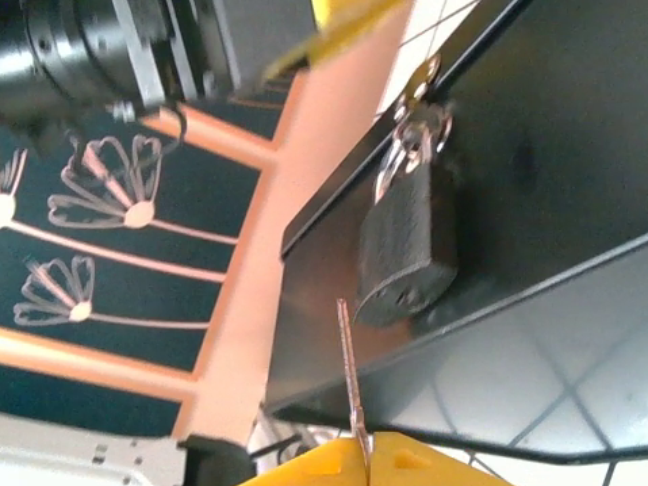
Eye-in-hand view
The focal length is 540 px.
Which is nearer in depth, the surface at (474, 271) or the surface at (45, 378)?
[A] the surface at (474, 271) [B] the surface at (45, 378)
A
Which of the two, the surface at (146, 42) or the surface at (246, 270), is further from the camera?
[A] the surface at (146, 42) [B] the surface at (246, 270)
B
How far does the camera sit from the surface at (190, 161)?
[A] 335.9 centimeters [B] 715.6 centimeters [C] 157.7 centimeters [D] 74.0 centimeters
D
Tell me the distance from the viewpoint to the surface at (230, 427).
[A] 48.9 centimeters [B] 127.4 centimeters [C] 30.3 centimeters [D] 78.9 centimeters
D
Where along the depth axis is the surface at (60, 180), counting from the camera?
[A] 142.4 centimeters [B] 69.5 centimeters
B
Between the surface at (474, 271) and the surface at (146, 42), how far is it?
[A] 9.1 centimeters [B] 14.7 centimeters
B
